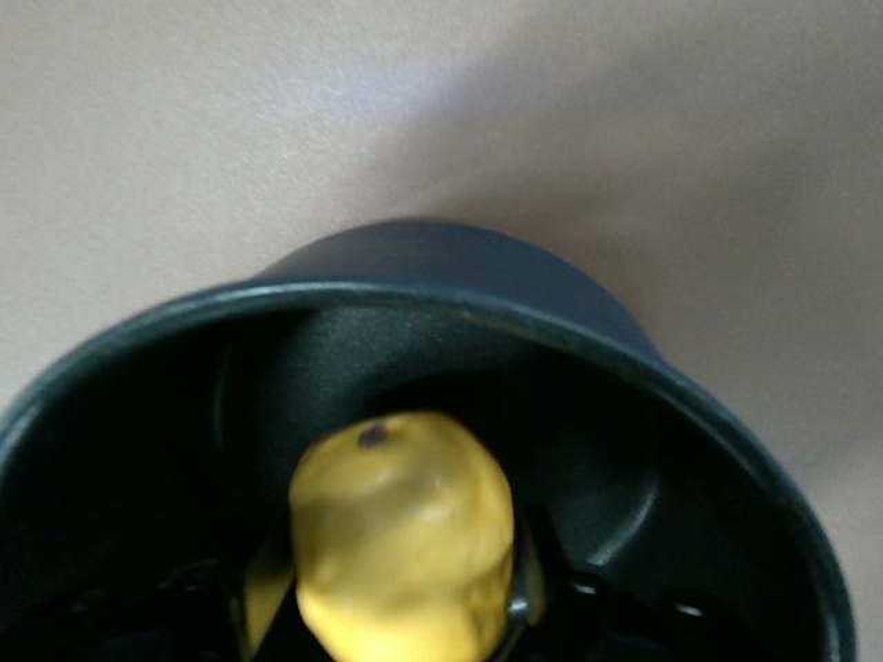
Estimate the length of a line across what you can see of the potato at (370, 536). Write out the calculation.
True size ≈ 5.7 cm
Opposite edges: (291, 536), (513, 536)
Size in the image = 513 − 291 = 222 px
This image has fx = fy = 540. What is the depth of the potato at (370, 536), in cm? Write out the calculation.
Depth = focal length × true size / size in the image = 540 × 5.7 / 222 = 13.9 cm
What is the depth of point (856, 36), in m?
0.128
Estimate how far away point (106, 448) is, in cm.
13.4
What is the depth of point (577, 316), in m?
0.102
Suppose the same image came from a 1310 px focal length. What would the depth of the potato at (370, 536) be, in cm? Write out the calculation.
Depth = focal length × true size / size in the image = 1310 × 5.7 / 222 = 33.6 cm
